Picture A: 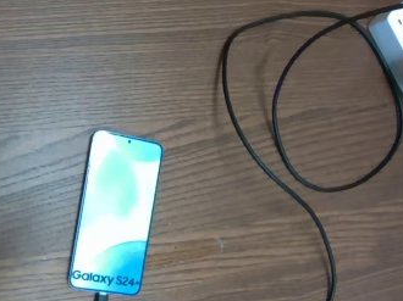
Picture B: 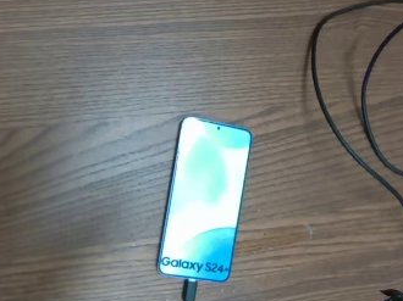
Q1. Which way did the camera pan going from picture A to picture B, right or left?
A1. Left.

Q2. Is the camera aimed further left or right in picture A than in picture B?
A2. Right.

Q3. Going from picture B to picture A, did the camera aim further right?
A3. Yes.

